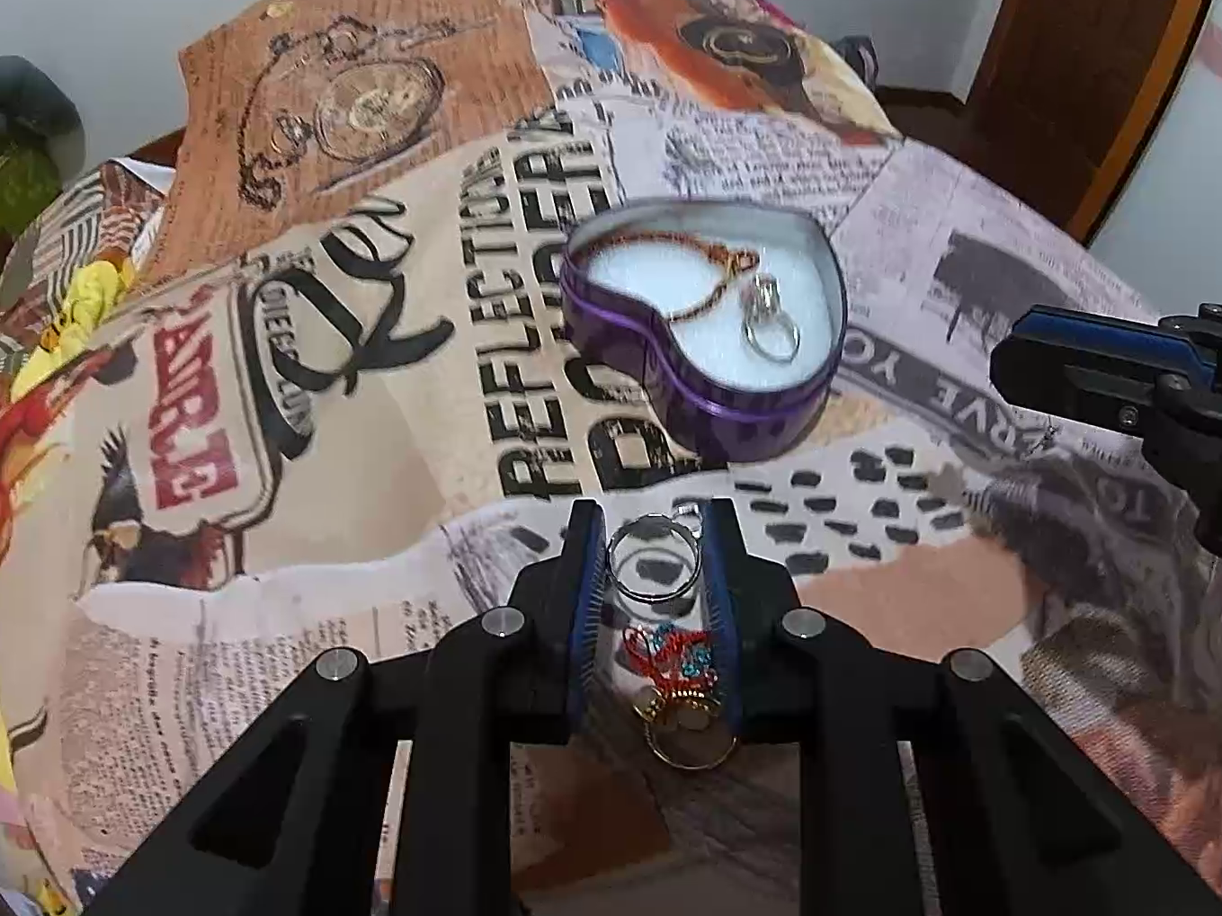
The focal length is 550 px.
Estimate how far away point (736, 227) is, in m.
0.210
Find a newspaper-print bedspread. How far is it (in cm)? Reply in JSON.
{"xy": [332, 434], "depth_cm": 16.9}
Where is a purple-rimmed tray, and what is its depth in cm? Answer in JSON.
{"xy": [726, 422], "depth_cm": 15.5}
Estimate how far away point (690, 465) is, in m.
0.168
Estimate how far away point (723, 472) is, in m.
0.166
